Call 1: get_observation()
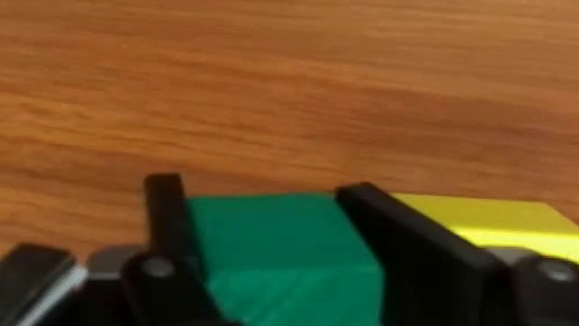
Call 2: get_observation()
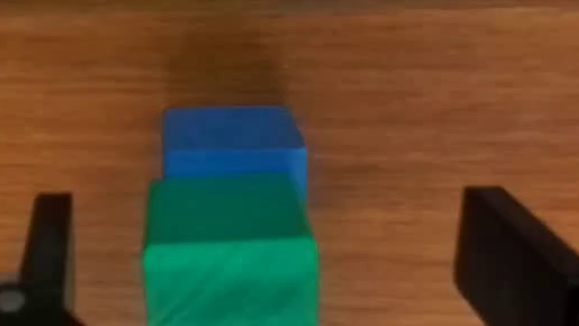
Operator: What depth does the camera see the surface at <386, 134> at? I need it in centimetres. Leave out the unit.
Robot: 20.5
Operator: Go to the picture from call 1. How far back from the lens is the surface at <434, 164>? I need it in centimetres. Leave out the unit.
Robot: 25.4
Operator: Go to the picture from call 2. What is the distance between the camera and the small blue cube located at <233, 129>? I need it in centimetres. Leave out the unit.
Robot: 18.3
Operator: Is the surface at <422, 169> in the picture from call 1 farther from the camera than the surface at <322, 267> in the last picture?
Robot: Yes.
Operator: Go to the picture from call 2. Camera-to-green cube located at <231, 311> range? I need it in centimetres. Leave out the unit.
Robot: 15.2
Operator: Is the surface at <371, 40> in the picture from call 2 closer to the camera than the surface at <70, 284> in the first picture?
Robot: No.
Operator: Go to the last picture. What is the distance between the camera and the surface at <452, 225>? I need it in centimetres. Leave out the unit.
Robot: 21.5
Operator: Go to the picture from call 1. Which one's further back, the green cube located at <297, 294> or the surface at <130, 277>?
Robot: green cube located at <297, 294>
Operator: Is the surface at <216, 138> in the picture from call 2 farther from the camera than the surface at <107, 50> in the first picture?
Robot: No.
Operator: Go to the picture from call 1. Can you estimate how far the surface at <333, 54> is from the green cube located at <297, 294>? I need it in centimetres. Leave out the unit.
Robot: 11.2
